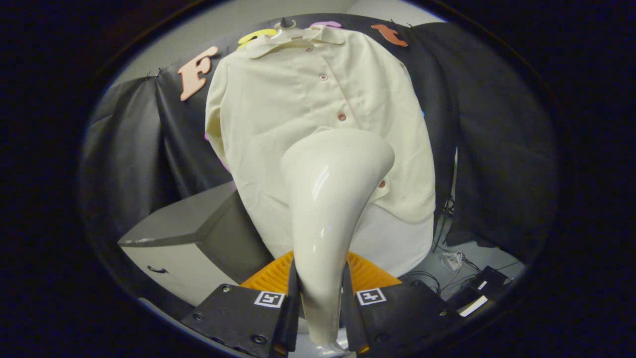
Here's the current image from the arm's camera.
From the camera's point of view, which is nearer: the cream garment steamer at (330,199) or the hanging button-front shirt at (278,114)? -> cream garment steamer
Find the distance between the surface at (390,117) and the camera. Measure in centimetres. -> 29.2
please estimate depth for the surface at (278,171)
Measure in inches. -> 11.6
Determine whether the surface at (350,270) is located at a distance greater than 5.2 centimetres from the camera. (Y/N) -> Y
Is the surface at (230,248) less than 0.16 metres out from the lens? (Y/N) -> N
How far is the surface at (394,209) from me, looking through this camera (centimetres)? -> 33.5
